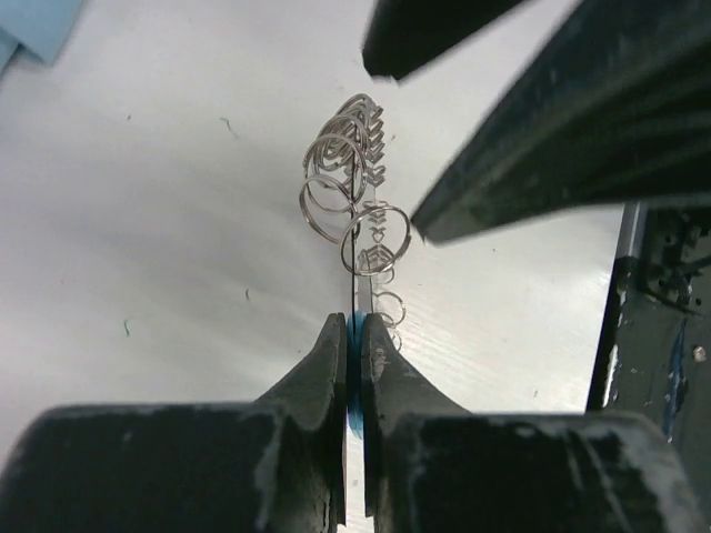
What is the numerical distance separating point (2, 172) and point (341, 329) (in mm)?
229

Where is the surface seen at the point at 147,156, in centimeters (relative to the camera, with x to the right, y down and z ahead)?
(-12.8, -6.5, 25.7)

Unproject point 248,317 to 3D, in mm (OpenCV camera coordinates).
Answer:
(-67, 30, 256)

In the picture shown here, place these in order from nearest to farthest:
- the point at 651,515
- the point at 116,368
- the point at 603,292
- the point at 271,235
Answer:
the point at 651,515
the point at 116,368
the point at 271,235
the point at 603,292

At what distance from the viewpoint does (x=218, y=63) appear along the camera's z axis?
280 millimetres

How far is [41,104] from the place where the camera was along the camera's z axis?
0.803 ft

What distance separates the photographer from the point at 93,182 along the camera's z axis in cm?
24.5

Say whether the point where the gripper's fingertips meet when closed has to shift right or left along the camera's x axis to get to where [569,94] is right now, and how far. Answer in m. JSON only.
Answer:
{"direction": "right", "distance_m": 0.030}

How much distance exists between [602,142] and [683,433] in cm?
36.4

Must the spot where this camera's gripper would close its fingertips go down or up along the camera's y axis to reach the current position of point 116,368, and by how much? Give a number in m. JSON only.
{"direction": "down", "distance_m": 0.036}

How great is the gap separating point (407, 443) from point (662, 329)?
1.282 feet

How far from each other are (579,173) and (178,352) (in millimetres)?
227

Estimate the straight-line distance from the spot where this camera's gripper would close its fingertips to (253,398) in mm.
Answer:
129

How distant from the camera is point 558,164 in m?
0.073

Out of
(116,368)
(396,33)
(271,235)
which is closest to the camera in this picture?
(396,33)

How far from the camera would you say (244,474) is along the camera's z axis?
30mm

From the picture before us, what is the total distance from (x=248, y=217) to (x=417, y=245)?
0.113 meters

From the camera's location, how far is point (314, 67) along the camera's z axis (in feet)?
0.984

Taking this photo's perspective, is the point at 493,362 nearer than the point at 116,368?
No

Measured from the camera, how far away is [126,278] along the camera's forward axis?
24.1 cm

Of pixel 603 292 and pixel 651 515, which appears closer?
pixel 651 515

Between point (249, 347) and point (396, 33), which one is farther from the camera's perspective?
point (249, 347)

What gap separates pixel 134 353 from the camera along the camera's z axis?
9.27 inches

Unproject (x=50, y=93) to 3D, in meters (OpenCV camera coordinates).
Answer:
(-0.180, -0.099, 0.247)

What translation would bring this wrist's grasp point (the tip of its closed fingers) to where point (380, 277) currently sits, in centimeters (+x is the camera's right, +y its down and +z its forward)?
(1.4, -1.2, 13.5)

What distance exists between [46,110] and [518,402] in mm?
346

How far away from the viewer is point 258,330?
25.7 centimetres
